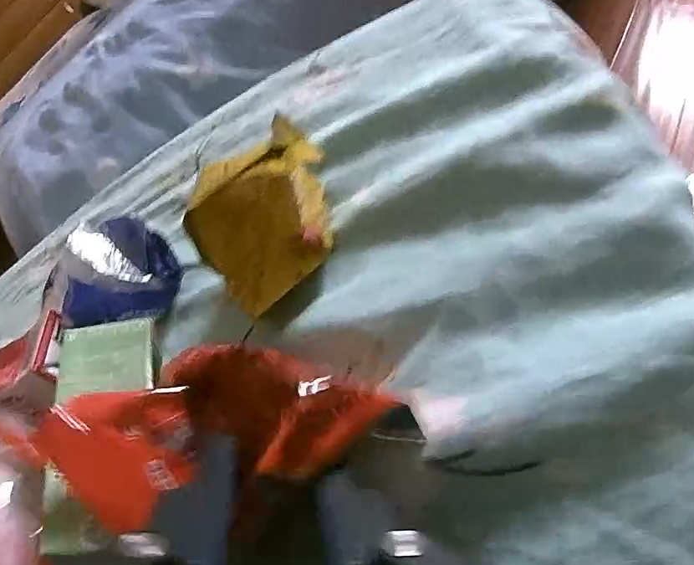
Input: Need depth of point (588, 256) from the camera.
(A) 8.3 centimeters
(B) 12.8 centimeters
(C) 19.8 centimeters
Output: B
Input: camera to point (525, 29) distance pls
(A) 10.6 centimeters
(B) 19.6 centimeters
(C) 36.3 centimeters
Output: B
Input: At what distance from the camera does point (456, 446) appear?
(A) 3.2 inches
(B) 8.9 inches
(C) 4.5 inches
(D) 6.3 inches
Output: C
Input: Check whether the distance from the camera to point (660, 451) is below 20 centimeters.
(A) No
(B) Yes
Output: B
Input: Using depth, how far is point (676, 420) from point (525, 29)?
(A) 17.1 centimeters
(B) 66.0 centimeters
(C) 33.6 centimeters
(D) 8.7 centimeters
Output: A
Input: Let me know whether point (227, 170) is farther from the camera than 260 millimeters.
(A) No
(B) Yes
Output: A
